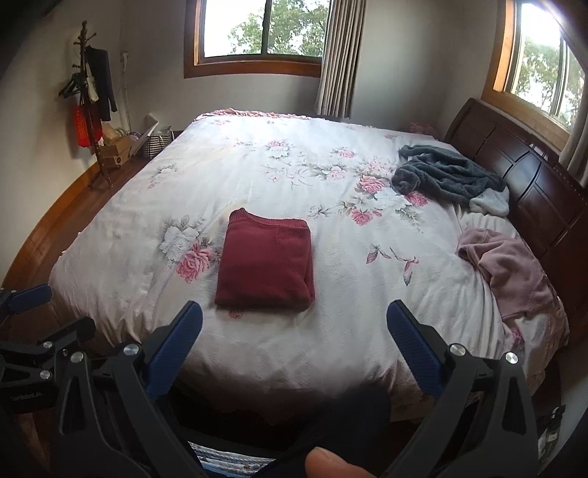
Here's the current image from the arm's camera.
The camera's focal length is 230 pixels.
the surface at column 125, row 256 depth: 552 mm.
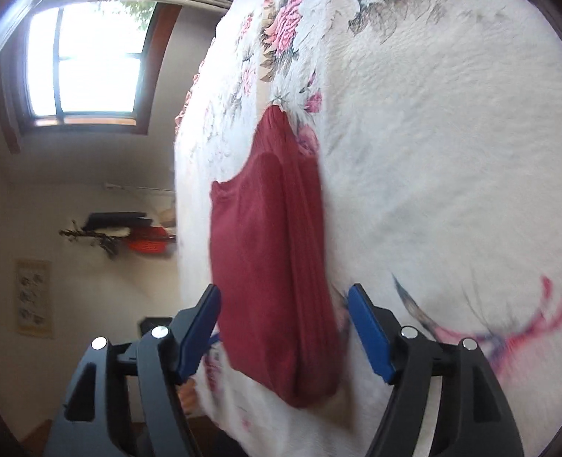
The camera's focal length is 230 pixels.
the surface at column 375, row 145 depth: 153 mm.
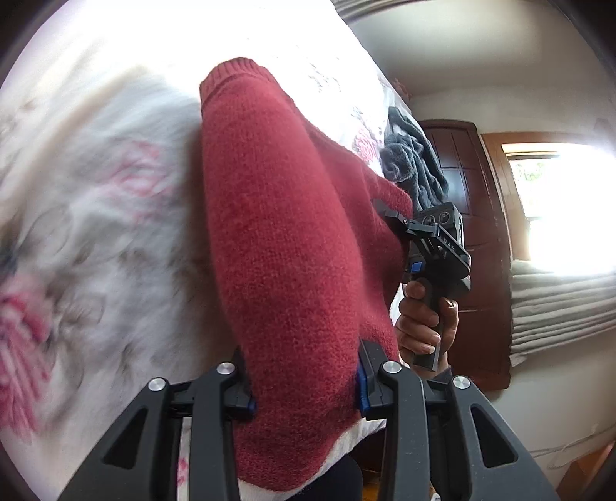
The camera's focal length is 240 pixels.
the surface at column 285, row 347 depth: 82 mm.
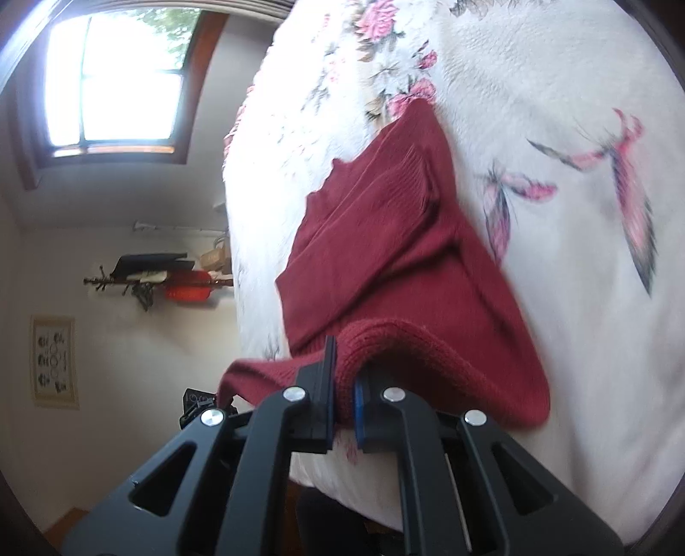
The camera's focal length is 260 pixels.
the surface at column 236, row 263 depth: 1072 mm.
